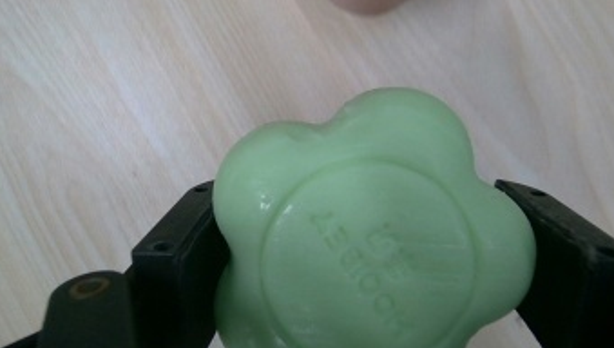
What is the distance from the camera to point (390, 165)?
6.7 centimetres

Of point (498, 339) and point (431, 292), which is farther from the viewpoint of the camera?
point (498, 339)

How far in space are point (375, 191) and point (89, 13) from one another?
15.2 centimetres

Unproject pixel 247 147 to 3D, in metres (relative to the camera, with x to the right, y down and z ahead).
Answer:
(-0.011, -0.005, 0.073)

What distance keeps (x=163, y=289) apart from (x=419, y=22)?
14.0cm

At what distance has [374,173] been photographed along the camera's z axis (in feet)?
0.218

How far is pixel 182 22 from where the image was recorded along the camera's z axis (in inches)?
6.30

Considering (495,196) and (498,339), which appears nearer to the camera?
(495,196)

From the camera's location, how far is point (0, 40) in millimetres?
161

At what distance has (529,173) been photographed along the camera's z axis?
157 millimetres

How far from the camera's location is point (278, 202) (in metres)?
0.069

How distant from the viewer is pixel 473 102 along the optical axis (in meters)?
0.157

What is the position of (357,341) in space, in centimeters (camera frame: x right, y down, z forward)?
(0.9, 2.9, 6.8)

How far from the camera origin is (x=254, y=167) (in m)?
0.070

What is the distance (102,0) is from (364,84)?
0.111 metres

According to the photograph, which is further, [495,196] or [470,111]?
[470,111]
